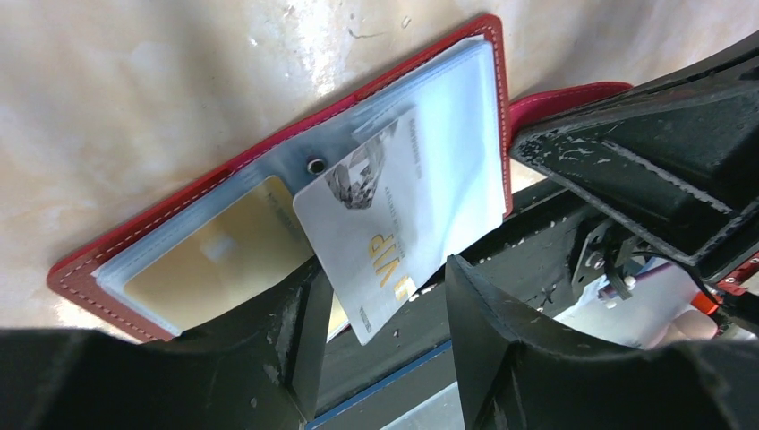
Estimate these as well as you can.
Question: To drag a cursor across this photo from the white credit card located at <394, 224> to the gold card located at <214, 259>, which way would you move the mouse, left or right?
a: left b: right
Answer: a: left

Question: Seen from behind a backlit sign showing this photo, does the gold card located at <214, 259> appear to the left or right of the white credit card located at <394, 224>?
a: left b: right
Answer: b: right

